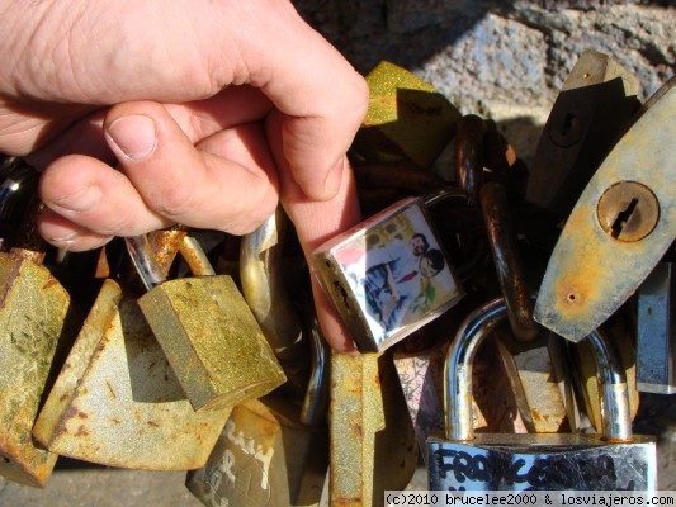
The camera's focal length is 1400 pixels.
If I'm looking through this camera, how far away is the padlock at (615, 227)? Use centimeters. Roughly is fine. Just the number.

31

i wonder if the printed photo of couple is wider than 1.2 cm

Yep

I'd like to know the width of the brass padlock at (124, 394). Use centimeters. Roughly is fine. Just the number.

4

